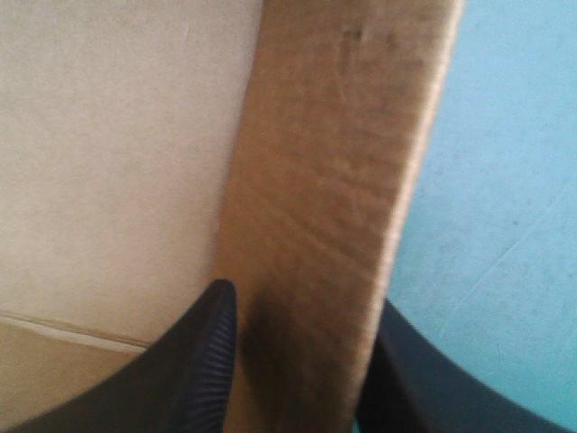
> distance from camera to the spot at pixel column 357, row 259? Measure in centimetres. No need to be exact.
9 cm
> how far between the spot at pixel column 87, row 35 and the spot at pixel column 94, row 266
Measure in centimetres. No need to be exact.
9 cm
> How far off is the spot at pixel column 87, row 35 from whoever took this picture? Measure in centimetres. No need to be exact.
17 cm
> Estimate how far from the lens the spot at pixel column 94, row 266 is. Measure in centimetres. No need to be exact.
18 cm
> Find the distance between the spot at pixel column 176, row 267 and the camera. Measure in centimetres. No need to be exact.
18 cm
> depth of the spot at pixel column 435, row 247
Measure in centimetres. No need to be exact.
18 cm
